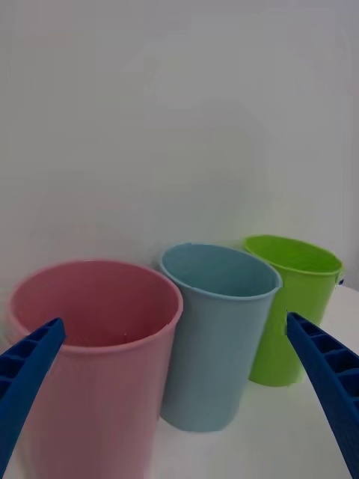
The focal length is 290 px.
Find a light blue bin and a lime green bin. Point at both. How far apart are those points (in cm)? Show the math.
Light blue bin: at (226, 304), depth ≈ 33.3 cm
Lime green bin: at (308, 278), depth ≈ 42.9 cm
Difference across the image ≈ 13.7 cm
Depth difference = 42.9 - 33.3 = 9.6 cm
Straight-line distance = √(difference across the image² + depth difference²) = √(13.7² + 9.6²) = 16.7 cm
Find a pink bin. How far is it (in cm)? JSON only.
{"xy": [102, 401], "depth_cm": 25.1}
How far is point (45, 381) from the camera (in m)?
0.240
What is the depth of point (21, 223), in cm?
32.6
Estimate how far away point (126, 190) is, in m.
0.385
